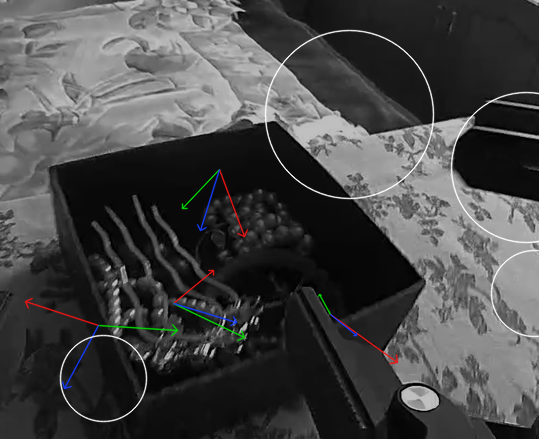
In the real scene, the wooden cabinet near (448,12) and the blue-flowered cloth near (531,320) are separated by 134.7 cm, point to point.
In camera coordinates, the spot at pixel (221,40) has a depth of 118.6 cm.
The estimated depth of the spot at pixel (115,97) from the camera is 92.4 cm.
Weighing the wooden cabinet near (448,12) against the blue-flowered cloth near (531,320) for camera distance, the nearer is the blue-flowered cloth.
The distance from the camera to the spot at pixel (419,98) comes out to 159.0 cm.
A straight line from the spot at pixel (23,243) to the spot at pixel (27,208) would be 2.7 cm long.
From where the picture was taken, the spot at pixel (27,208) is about 27.4 cm away.
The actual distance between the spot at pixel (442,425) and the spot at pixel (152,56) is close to 110.1 cm.
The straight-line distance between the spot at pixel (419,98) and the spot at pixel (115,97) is 104.6 cm.
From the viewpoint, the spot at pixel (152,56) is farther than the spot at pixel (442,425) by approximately 99.1 cm.
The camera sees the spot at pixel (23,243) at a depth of 25.6 cm.
